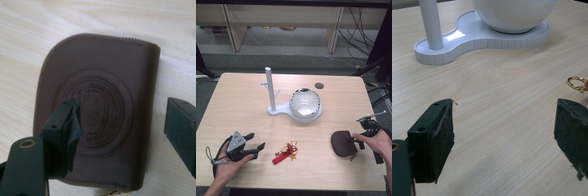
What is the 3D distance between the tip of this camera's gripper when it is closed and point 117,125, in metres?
0.014

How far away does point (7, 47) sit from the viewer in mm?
196

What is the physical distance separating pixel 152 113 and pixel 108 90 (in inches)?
1.65

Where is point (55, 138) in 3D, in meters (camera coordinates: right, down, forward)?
(-0.016, 0.016, 0.069)

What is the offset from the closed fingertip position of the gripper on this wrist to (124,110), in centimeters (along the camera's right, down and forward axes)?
(0.3, 0.2, 0.6)

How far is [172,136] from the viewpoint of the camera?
9.1 cm

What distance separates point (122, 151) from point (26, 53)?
139 millimetres

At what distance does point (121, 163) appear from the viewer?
119 millimetres

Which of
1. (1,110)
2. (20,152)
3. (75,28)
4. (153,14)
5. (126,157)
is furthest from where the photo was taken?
(1,110)

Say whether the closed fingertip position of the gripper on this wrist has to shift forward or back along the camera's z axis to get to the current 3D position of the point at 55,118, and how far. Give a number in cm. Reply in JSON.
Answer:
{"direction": "back", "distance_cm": 3.5}

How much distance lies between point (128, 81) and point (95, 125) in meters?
0.038

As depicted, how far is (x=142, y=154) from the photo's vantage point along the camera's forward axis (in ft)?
0.392

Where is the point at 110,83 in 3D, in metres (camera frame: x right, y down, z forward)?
(0.009, -0.010, 0.122)

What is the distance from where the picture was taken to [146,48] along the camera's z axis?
11.8 cm

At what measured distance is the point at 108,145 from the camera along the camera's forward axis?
12.1 centimetres

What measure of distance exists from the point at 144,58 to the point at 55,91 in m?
0.070

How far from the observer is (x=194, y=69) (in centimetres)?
12.9

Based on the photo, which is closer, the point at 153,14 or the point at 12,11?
the point at 153,14

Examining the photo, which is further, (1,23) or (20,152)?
(1,23)

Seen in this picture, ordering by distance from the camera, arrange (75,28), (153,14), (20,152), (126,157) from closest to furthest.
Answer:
1. (20,152)
2. (126,157)
3. (153,14)
4. (75,28)

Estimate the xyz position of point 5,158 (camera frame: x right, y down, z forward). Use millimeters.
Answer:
(-93, 61, 182)

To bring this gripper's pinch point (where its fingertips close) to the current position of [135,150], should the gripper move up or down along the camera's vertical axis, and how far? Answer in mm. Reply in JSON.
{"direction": "down", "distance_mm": 29}

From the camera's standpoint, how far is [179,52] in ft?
0.441

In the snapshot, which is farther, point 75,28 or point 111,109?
point 75,28

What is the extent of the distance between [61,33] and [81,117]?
9.3 centimetres

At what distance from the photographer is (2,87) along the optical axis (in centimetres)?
19.3

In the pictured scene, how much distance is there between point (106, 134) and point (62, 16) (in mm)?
125
